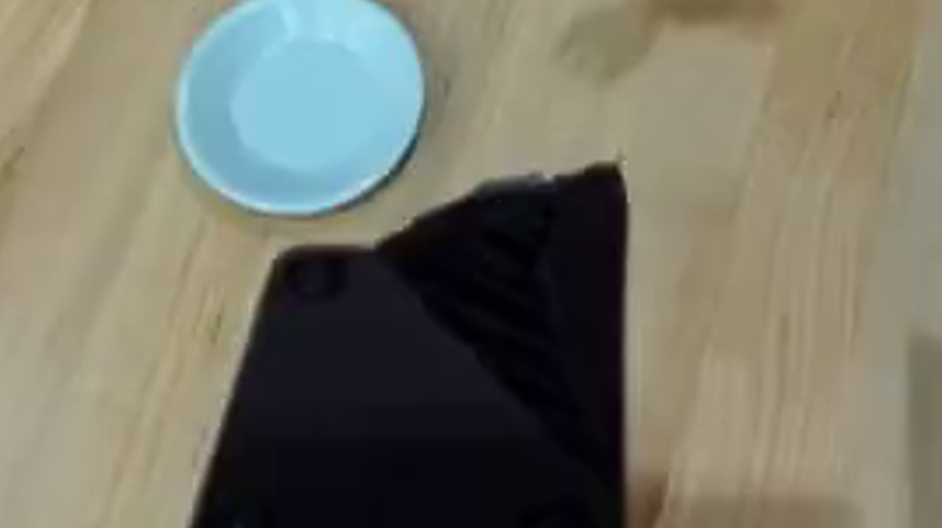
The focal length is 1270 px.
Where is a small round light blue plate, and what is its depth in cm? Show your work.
Position in the image: (302, 71)
Edges: (176, 101), (421, 101)
Apparent size = 421 - 176 = 245 px
Real size ~ 7.8 cm
Distance = focal length * real size / apparent size = 1270 * 7.8 / 245 = 40.4 cm
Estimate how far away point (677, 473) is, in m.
0.38
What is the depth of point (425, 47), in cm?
42.8
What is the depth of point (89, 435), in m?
0.38
